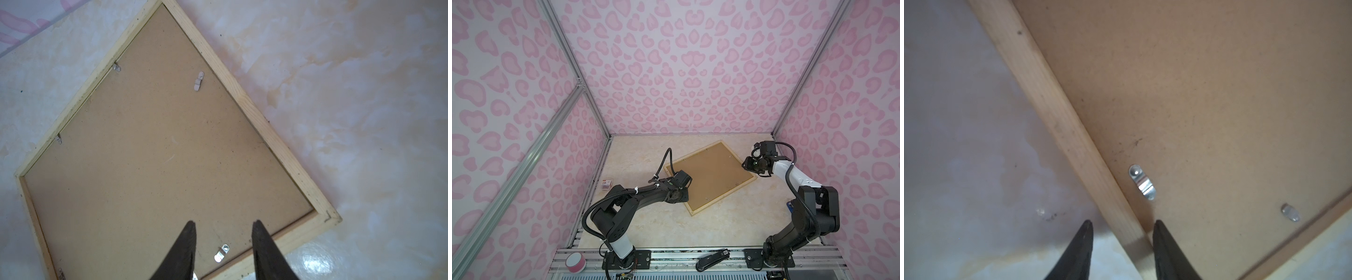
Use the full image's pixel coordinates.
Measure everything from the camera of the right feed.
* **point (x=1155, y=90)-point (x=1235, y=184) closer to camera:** Point (x=1155, y=90)
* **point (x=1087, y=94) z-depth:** 3in
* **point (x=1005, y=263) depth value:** 4in
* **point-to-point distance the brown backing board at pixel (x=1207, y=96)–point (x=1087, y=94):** 3in
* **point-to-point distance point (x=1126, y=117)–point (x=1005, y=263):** 4in
